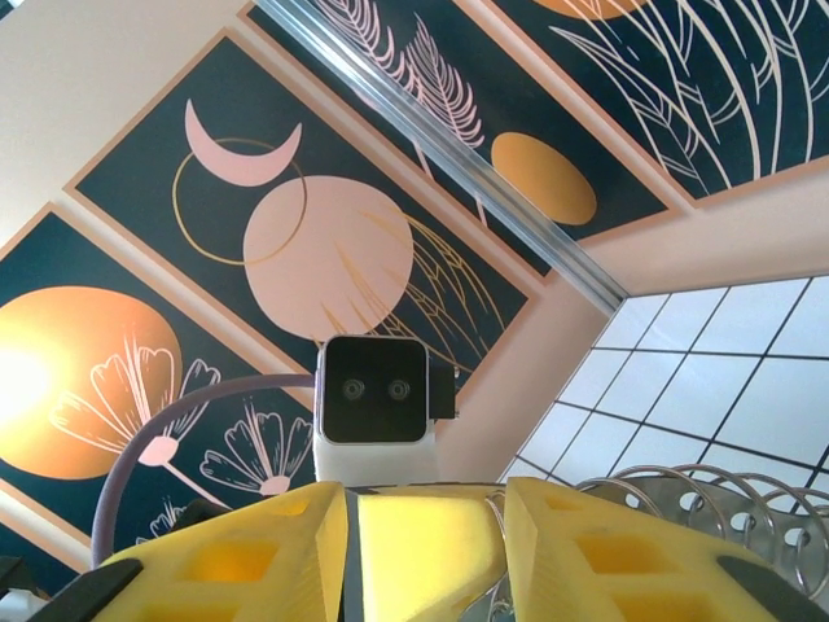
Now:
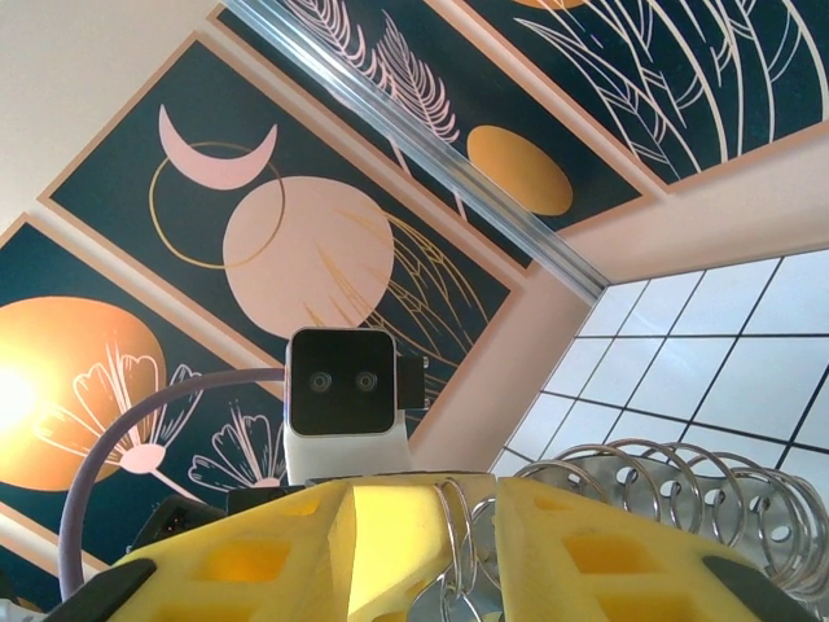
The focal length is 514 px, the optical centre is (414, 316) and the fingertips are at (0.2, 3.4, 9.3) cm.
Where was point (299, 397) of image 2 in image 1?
[332, 404]
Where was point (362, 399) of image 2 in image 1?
[394, 408]
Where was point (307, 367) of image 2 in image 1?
[340, 374]
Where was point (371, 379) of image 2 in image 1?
[403, 387]
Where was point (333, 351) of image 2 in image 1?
[366, 359]
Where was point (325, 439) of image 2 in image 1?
[357, 448]
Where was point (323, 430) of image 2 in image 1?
[355, 438]
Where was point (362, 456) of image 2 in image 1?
[393, 466]
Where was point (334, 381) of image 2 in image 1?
[367, 389]
